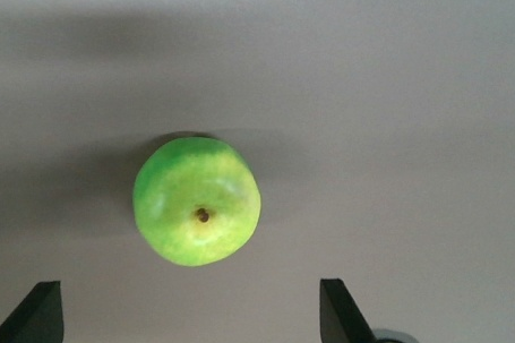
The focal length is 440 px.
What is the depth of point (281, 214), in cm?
34.5
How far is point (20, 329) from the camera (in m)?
0.119
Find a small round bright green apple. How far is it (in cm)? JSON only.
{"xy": [196, 197], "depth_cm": 25.9}
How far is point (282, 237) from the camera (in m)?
0.352
